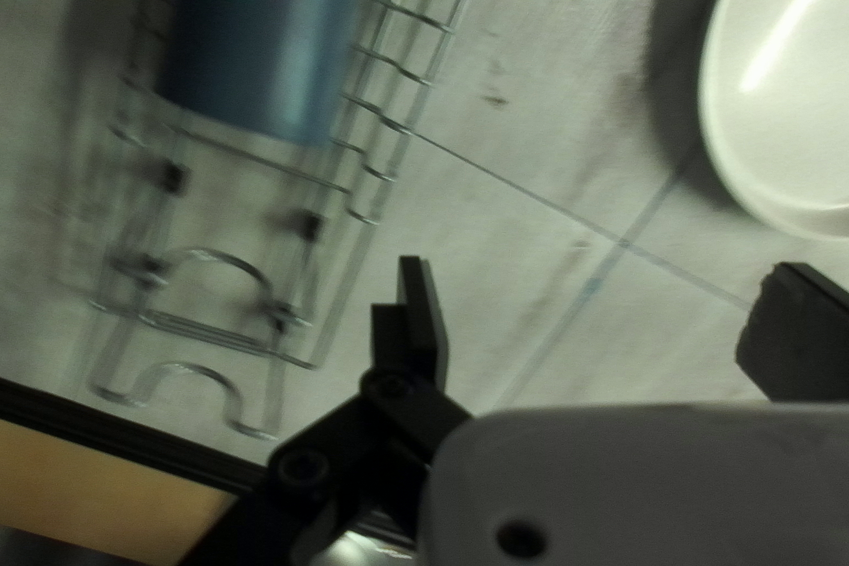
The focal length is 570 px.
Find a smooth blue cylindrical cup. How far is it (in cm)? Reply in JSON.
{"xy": [256, 55], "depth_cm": 24.1}
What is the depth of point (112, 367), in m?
0.418
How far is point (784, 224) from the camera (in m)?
0.376
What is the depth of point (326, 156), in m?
0.351
